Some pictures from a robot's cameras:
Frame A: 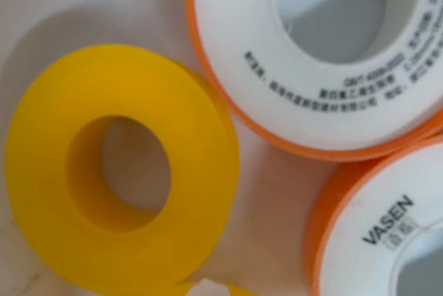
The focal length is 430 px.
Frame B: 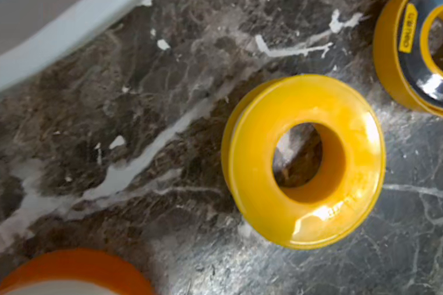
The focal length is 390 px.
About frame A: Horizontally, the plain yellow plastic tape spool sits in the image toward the left.
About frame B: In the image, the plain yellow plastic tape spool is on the right.
